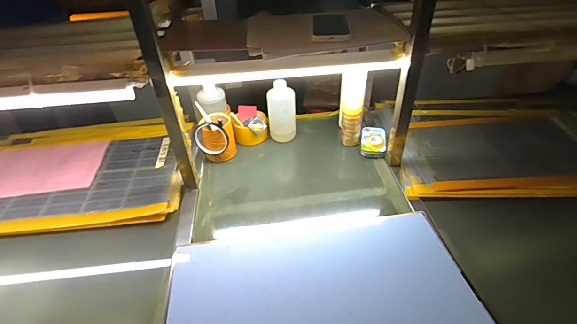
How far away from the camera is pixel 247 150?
922 mm

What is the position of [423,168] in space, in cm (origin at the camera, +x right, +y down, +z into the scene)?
(34.1, 1.6, 84.1)

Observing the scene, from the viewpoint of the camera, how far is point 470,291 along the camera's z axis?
561 millimetres

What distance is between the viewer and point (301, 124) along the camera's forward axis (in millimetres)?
1023

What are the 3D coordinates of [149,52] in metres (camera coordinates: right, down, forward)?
(-0.244, -0.193, 0.585)

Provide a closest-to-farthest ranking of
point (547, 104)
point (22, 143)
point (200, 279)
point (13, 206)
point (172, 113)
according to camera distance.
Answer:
1. point (200, 279)
2. point (172, 113)
3. point (13, 206)
4. point (22, 143)
5. point (547, 104)

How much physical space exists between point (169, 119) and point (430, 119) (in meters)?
0.779

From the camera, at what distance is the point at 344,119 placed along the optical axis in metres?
0.865

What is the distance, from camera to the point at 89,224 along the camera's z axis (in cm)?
71.2

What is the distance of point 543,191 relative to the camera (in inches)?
30.01

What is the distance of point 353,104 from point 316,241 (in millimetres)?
376

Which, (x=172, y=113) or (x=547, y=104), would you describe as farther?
(x=547, y=104)

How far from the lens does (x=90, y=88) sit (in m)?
0.622

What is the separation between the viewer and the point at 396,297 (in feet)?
1.795

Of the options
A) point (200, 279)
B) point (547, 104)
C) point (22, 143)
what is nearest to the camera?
point (200, 279)

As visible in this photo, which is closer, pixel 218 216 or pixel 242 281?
pixel 242 281

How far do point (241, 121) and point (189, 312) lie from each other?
1.724 ft

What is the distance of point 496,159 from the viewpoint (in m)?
0.839

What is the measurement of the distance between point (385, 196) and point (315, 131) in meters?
0.304

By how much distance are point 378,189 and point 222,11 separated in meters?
1.187

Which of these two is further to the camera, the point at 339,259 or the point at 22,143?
the point at 22,143

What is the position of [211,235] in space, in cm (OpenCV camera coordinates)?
(-15.9, 15.3, 69.0)

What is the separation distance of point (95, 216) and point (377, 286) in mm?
600
